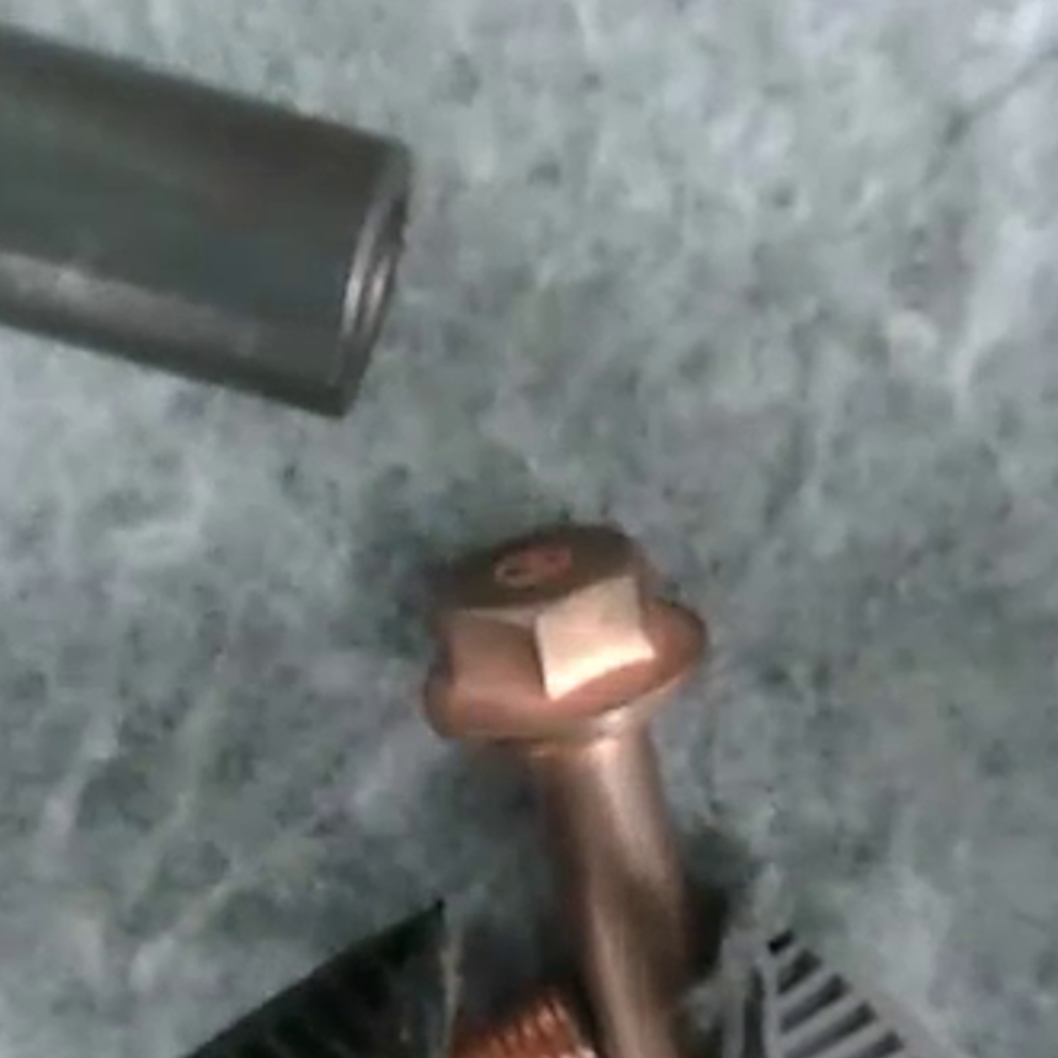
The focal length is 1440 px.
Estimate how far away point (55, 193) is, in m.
0.08
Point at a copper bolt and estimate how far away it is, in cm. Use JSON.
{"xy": [576, 653], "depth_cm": 9.5}
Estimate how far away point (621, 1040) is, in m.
0.11
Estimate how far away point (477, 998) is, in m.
0.11
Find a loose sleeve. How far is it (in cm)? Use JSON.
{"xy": [103, 199], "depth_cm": 8.2}
